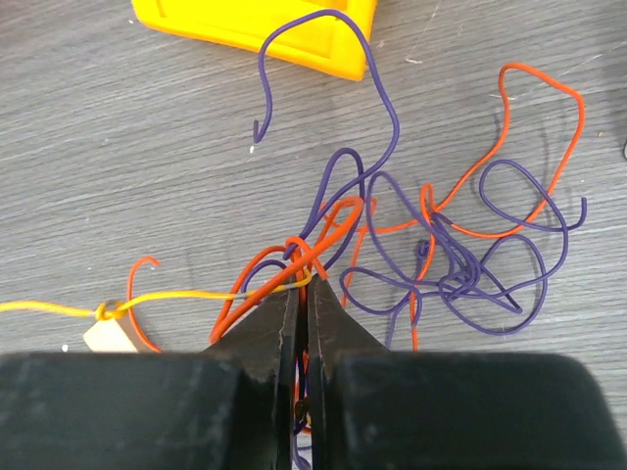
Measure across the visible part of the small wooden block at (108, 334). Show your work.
Physical size ≈ 3.1 cm
Edges: (83, 334), (136, 334)
Size in pixels = 136 - 83 = 53 px
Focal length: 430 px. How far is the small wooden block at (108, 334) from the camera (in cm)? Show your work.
Depth = focal length × physical size / size in pixels = 430 × 3.1 / 53 = 25.2 cm
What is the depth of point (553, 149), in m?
0.202
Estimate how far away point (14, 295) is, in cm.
27.2
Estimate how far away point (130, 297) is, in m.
0.254
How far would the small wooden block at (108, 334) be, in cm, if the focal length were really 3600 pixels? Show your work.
Depth = focal length × physical size / size in pixels = 3600 × 3.1 / 53 = 210.6 cm
